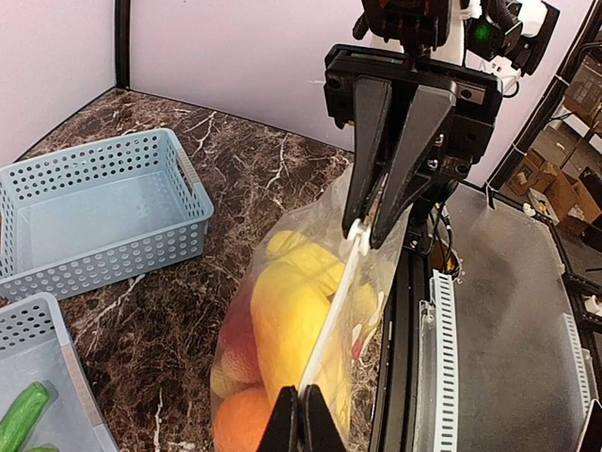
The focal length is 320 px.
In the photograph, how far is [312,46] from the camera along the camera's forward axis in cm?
59.8

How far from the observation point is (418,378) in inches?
14.64

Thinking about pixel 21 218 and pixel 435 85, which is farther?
pixel 21 218

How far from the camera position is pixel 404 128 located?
5.42 inches

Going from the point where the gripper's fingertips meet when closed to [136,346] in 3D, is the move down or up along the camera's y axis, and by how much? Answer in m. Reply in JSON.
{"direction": "down", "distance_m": 0.081}

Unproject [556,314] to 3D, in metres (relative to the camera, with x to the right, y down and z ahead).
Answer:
(0.553, 0.183, 0.503)

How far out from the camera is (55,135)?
1.712ft

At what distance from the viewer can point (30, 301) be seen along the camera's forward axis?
24.1cm

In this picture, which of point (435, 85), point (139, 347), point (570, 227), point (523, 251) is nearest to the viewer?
point (435, 85)

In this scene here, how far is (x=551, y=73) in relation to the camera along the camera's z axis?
0.479 meters

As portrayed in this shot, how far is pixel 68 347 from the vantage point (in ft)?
0.745

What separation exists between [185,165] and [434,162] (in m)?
0.342

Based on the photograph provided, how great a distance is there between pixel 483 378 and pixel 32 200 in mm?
743

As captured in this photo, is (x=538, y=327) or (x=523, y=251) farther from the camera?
(x=523, y=251)

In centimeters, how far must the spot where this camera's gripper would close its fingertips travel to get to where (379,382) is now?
31.8

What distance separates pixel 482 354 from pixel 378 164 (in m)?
0.423

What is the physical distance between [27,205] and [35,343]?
0.240m

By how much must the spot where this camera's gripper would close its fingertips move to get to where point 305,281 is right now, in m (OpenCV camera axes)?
(0.005, -0.022, 0.100)

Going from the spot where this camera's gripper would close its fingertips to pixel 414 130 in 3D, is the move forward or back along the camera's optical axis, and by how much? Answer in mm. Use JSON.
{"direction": "forward", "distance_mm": 43}

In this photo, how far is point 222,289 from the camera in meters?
0.402

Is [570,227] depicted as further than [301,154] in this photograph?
Yes

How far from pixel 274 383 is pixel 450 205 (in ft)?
2.008

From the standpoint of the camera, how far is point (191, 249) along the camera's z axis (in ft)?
1.321

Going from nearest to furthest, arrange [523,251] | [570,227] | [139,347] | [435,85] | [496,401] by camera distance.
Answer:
[435,85], [139,347], [496,401], [523,251], [570,227]

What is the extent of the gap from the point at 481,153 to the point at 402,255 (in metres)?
0.368

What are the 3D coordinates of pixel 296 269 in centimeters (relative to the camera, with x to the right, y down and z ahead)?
(0.2, 2.6, 20.2)

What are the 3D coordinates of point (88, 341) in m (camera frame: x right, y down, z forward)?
(-0.238, 0.132, 0.309)
